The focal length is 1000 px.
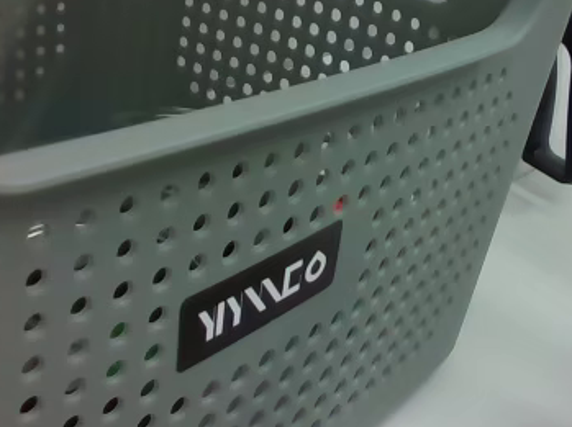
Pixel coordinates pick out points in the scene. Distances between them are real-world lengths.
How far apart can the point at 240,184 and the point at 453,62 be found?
0.071m

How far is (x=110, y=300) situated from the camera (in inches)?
8.13

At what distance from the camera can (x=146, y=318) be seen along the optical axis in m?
0.217

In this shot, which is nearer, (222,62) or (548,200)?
(222,62)

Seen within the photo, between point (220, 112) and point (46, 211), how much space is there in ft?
0.138

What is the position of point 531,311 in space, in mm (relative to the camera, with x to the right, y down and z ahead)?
(111, 45, 448)

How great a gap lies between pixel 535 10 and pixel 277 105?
110mm

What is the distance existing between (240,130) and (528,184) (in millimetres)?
394

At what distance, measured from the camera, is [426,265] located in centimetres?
32.3

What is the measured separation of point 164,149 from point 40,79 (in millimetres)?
312

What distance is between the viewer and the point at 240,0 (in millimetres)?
460

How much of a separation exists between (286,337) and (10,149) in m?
0.265

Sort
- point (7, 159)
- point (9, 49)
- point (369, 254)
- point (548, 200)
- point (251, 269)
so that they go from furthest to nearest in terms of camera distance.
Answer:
point (548, 200)
point (9, 49)
point (369, 254)
point (251, 269)
point (7, 159)

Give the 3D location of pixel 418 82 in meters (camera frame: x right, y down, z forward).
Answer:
(0.033, -0.033, 0.247)

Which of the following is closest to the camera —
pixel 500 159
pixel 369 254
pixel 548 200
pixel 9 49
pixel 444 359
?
pixel 369 254

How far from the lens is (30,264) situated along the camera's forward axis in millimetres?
185

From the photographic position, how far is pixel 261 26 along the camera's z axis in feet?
1.502

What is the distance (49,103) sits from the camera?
48.8cm

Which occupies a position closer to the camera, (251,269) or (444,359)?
(251,269)

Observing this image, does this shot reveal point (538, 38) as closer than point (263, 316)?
No

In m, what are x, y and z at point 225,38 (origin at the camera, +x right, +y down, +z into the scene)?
(-0.028, -0.083, 0.471)

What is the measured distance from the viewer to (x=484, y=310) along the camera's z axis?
44.3cm

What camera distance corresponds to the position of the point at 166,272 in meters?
0.215
